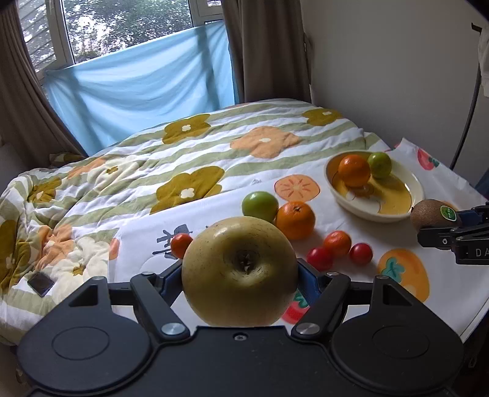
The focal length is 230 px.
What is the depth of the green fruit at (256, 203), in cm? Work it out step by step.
True span ≈ 5.3 cm
Edges: (243, 200), (277, 209)
Span in pixels = √((277 - 243)² + (209 - 200)²) = 35 px
Depth = focal length · true span / span in pixels = 230 · 5.3 / 35 = 34.8 cm
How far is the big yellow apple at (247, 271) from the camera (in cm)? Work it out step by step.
True span ≈ 6.1 cm
Edges: (181, 271), (297, 271)
Span in pixels = 297 - 181 = 116 px
Depth = focal length · true span / span in pixels = 230 · 6.1 / 116 = 12.1 cm
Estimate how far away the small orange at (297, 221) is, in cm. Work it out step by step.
True span ≈ 5.7 cm
Edges: (282, 205), (310, 234)
Span in pixels = √((310 - 282)² + (234 - 205)²) = 40 px
Depth = focal length · true span / span in pixels = 230 · 5.7 / 40 = 32.8 cm
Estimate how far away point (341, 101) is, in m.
1.185
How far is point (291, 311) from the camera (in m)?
0.251
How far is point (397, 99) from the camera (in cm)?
78.9
